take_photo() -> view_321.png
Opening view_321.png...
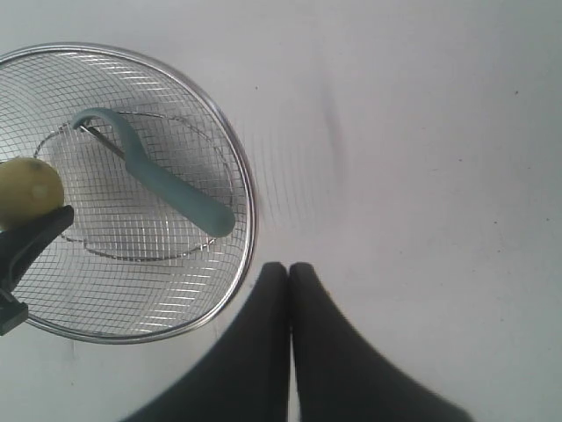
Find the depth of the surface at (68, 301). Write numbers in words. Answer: Forty-two centimetres
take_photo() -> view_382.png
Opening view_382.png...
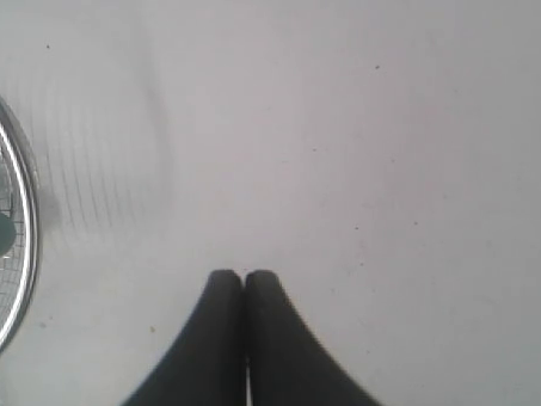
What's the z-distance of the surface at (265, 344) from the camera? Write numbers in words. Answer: Nine centimetres
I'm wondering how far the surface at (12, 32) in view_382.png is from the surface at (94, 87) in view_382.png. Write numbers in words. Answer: Five centimetres
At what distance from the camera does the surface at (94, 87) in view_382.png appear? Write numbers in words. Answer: Twenty-eight centimetres
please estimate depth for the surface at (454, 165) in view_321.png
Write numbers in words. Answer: Twenty-six centimetres
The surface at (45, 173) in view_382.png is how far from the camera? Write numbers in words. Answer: Thirty centimetres
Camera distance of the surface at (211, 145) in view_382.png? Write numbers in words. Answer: Twenty-eight centimetres
